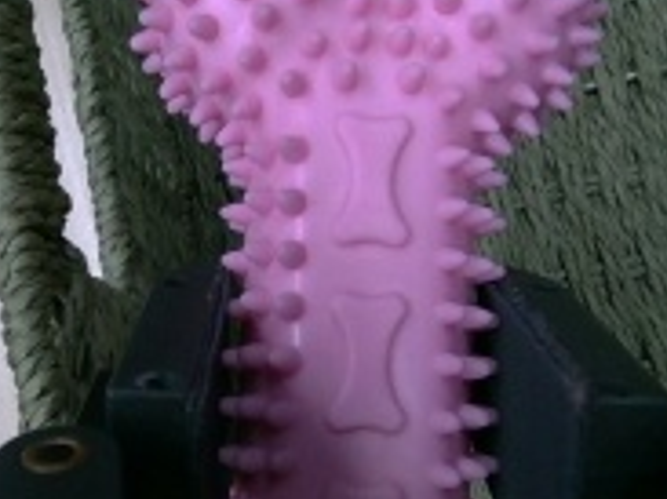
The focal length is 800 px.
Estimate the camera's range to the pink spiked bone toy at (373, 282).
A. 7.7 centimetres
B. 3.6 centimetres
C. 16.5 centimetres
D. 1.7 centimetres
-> A.
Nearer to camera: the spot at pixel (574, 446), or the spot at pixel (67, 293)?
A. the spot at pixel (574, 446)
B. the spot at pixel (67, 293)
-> A.
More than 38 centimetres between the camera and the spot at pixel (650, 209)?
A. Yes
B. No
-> B.
